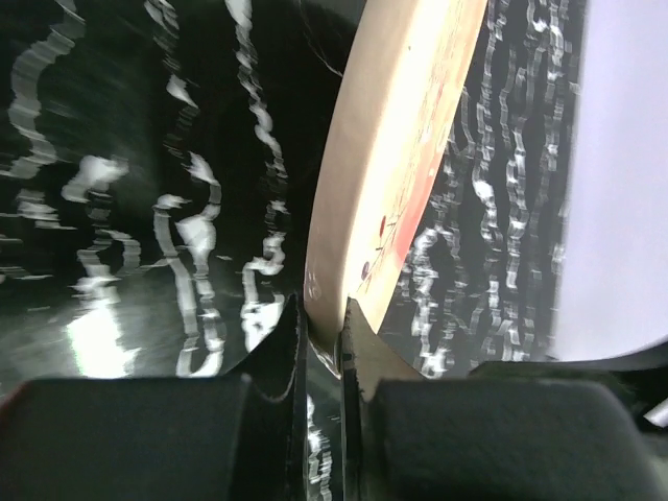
The distance from the camera to point column 27, row 24 is 136 mm.
The distance from the camera to point column 314, row 68 is 211 mm.
The distance from the camera to point column 109, row 309 is 171 mm.
The distance from the camera to point column 338, row 400 is 277 mm.
The distance from the camera to point column 493, row 221 is 361 mm.
The distance from the camera to point column 321, row 447 is 276 mm.
From the lens, point column 505, row 217 is about 375 mm away.
